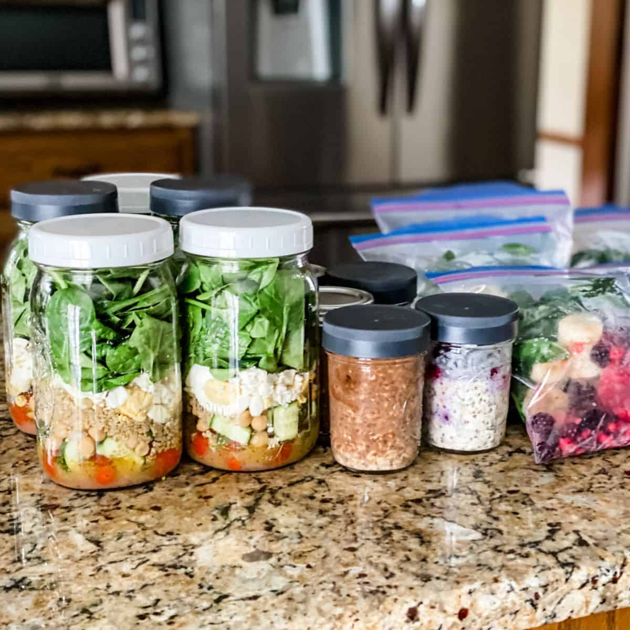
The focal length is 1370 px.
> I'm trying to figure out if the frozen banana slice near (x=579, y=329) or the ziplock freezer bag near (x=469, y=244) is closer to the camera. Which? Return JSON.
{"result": "frozen banana slice"}
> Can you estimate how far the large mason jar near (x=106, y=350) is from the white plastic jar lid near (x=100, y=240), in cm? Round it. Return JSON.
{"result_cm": 8}
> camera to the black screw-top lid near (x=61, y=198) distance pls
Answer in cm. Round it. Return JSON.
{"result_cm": 101}
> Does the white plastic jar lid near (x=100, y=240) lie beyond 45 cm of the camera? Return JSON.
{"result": true}
